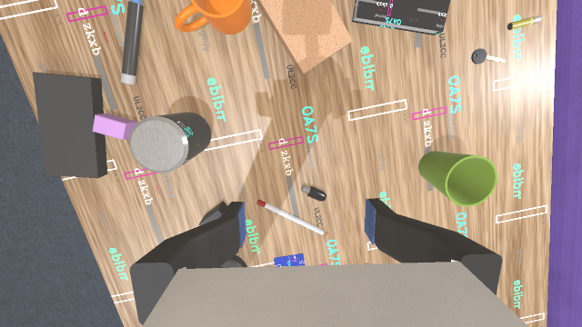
<question>Compute the depth of the block seen at <113, 125> in camera coordinates. Answer in metres. Leave out the unit.</question>
<answer>0.383</answer>
<question>Give the depth of the point at <482, 206> relative to the camera. Answer in metres. Leave out the unit.</question>
<answer>0.480</answer>
<question>What distance separates the mug seen at <221, 22> from the camera, in metres? Leave out the unit.</question>
<answer>0.332</answer>
<question>Which is further off, the can seen at <169, 140> or the pencil seen at <291, 217>?</question>
<answer>pencil</answer>
<question>How far off is the plug seen at <314, 193> from whoever took this picture, in metres? Leave out the unit.</question>
<answer>0.439</answer>
<question>Give me the difference in range between the point at <14, 87> and the marker seen at <132, 42>, the first being farther. Answer in metres. Leave out the unit.</question>
<answer>0.775</answer>
<question>Between the box seen at <306, 30> and the mug seen at <221, 22>, what's the distance, in metres? Leave out the unit.</question>
<answer>0.112</answer>
